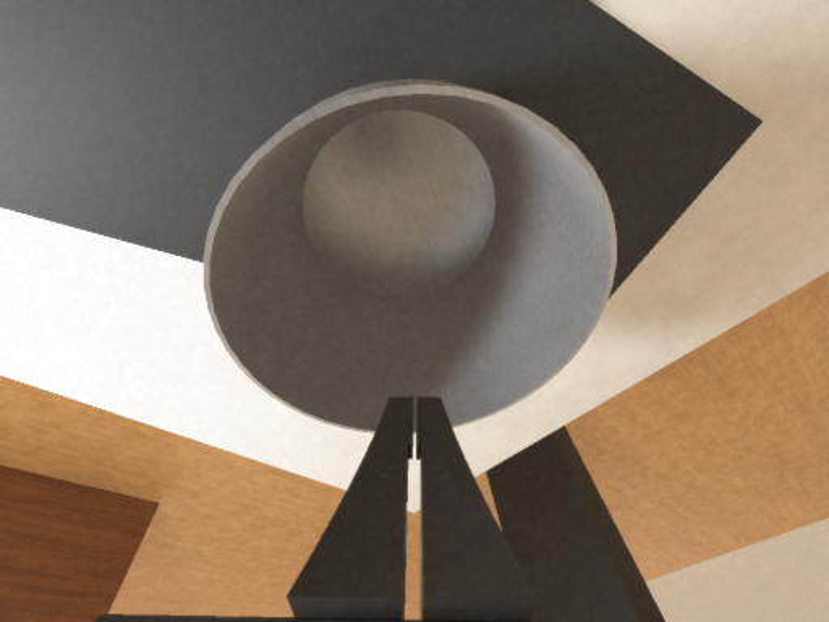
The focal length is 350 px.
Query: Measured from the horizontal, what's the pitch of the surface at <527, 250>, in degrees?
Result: approx. 78°
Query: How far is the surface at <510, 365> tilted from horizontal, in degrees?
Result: approx. 89°
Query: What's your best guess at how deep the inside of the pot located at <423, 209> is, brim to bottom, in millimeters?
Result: approx. 120 mm
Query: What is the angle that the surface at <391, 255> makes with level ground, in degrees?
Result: approx. 0°
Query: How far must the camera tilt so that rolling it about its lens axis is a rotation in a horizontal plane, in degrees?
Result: approx. 37°
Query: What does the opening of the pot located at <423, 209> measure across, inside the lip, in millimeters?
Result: approx. 179 mm
